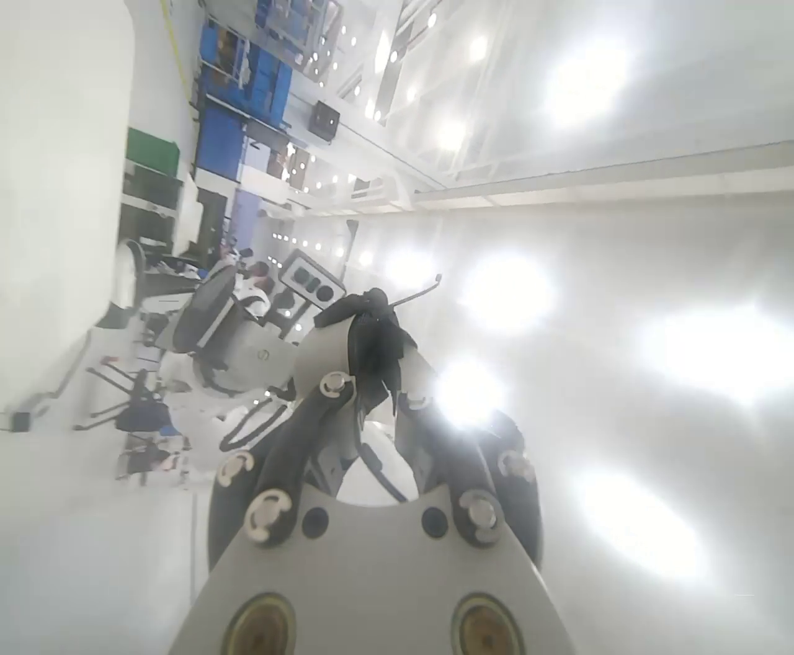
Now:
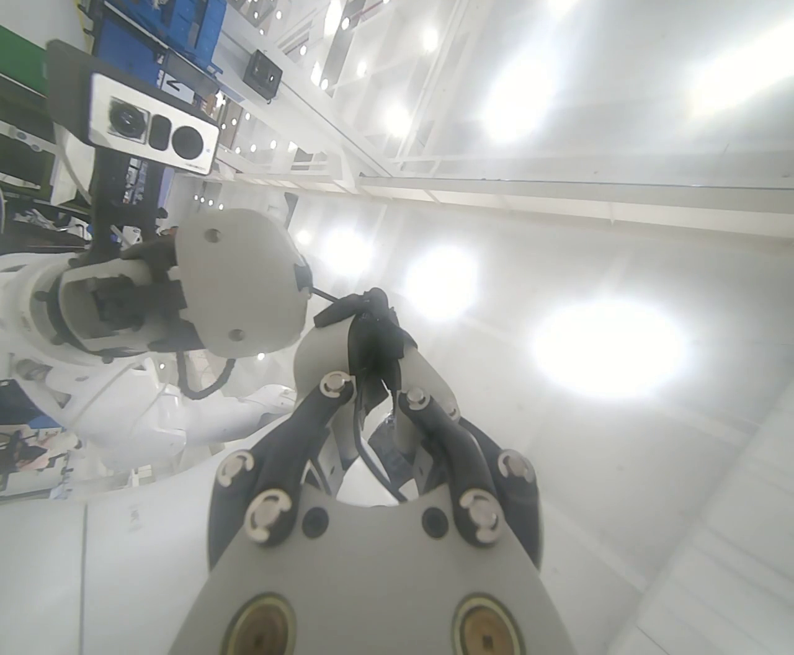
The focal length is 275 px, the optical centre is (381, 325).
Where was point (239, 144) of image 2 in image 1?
[307, 184]
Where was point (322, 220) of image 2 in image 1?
[381, 240]
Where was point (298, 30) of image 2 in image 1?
[352, 75]
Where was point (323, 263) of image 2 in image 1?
[384, 280]
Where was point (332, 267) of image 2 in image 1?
[393, 282]
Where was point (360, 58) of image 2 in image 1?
[410, 84]
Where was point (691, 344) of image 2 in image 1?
out of view
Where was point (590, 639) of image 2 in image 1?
out of view
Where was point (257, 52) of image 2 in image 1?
[318, 103]
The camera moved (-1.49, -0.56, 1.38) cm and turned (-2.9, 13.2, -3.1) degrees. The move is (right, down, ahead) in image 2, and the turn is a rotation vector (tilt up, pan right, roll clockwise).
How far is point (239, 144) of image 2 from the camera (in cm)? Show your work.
In image 1: (307, 184)
Lens distortion: small
Corrected for the turn = (307, 184) rotated by (2.9, -13.2, 3.1) degrees = (239, 145)
Shift in y = 145 − 144 = 1 px, too small to triangulate
Depth by eye ≈ 581.1 cm
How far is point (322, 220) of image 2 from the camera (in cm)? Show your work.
In image 1: (381, 240)
Lens distortion: small
Corrected for the turn = (381, 240) rotated by (2.9, -13.2, 3.1) degrees = (321, 220)
Shift in x = 321 − 322 = -1 px, too small to triangulate
Depth by eye ≈ 473.0 cm
